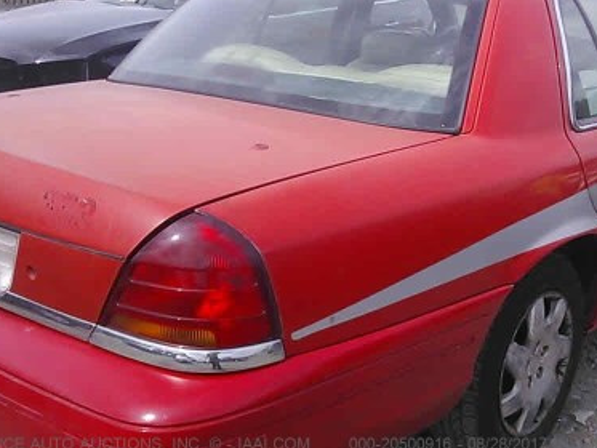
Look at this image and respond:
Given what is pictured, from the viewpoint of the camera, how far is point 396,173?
233 cm

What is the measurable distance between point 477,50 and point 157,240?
1.30m

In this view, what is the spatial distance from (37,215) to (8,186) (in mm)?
149

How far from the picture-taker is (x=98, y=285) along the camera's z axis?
206cm

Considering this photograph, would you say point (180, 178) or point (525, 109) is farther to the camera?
point (525, 109)

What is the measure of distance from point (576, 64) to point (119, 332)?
1893 mm

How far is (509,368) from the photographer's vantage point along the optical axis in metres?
2.82

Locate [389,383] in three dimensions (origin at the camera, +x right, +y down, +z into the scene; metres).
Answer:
(0.23, 0.41, 2.25)

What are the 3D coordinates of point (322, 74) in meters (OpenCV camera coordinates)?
(0.08, -0.49, 2.97)

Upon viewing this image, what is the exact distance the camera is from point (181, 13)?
12.1ft

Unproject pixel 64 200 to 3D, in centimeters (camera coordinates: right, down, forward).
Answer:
(-55, -5, 213)

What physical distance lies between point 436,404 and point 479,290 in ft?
1.12

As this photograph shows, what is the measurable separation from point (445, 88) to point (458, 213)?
0.51 metres

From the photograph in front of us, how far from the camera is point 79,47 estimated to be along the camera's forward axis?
6.03m

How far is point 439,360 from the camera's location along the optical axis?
7.89ft

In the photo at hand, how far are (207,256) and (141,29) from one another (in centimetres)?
477

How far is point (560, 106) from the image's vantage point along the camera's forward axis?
290cm

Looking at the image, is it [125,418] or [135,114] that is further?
[135,114]

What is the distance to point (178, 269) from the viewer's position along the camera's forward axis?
197 cm

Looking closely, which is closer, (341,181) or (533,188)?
(341,181)

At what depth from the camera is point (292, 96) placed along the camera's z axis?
289 cm
